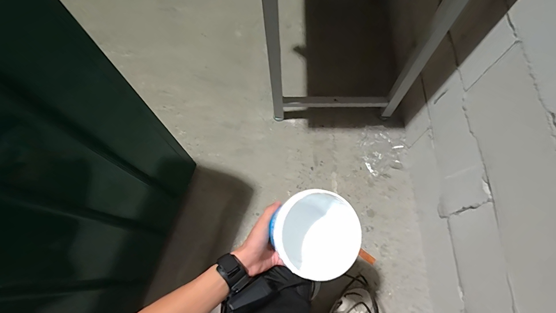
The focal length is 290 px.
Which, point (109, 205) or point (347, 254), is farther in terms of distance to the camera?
point (109, 205)

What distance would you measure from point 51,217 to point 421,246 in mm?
1102

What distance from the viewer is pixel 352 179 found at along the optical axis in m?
1.087

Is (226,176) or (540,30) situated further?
(226,176)

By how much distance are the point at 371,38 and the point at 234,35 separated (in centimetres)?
59.3

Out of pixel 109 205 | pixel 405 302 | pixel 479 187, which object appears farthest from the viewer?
pixel 405 302

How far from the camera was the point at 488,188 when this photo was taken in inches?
27.42

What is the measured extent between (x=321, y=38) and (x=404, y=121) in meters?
0.472

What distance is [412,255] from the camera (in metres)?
1.005

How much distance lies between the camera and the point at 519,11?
59.7 cm

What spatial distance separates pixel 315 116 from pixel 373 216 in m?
0.438

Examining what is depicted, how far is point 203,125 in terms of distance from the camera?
112.9cm

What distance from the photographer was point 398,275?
982 mm

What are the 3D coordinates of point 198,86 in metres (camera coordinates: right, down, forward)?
(-0.313, -0.275, 1.155)

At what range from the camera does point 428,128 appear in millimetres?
981

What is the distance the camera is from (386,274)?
0.985 meters

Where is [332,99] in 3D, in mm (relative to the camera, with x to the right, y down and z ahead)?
(200, -211, 1074)

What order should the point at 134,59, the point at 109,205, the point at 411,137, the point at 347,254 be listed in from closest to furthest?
the point at 347,254, the point at 109,205, the point at 411,137, the point at 134,59

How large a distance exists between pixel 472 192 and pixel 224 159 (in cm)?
80.0

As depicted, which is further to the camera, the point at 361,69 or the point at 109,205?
the point at 361,69

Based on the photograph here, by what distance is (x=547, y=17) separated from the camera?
1.773 ft

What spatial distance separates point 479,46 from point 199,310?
0.835 metres

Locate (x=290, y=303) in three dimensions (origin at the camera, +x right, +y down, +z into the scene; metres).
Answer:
(0.021, 0.248, 0.492)
